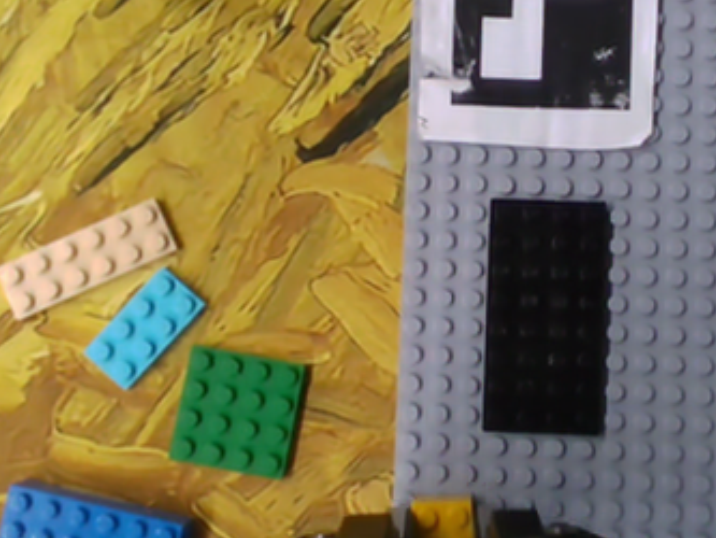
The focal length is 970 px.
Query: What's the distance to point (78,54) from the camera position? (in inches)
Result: 11.6 in
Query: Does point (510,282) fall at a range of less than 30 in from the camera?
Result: Yes
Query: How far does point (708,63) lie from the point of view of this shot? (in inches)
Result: 10.8 in
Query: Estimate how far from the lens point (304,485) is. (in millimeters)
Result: 283 mm
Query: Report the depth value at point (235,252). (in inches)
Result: 11.3 in
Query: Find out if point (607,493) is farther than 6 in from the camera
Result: Yes
